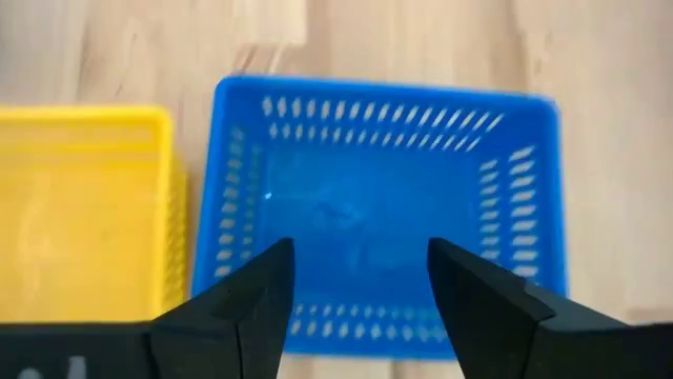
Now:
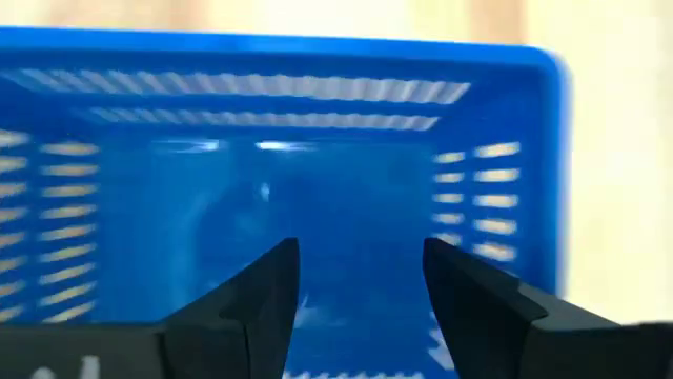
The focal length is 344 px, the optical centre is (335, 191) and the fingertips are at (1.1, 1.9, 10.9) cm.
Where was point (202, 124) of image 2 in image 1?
[332, 141]
